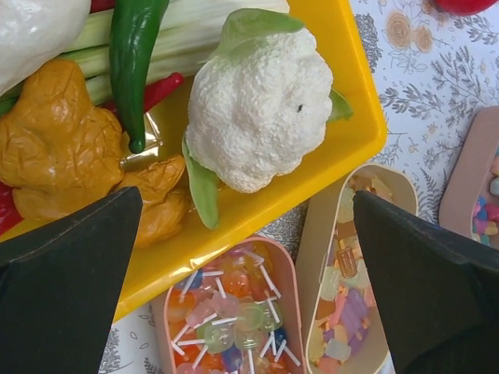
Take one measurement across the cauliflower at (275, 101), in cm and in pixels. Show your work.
Real span ≈ 10.2 cm
Edges: (188, 145), (332, 73)
Span in the image = √((332 − 188)² + (145 − 73)²) = 161 px
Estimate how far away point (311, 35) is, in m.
0.233
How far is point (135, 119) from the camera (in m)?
0.220
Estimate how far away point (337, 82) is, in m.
0.296
